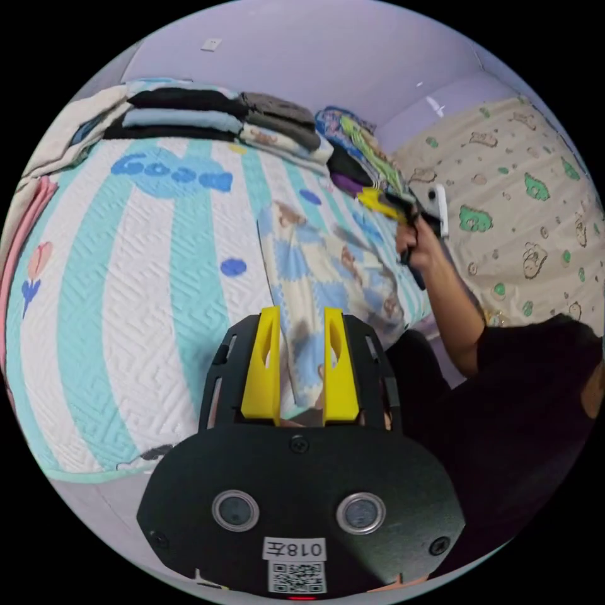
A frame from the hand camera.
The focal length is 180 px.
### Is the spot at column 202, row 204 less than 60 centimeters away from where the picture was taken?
yes

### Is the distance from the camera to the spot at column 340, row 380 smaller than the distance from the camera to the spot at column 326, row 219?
yes

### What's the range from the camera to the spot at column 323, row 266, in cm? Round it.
36 centimeters

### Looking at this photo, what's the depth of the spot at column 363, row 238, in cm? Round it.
62 centimeters

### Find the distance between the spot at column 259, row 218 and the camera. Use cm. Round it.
30 centimeters

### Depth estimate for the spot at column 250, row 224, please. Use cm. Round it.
30 centimeters

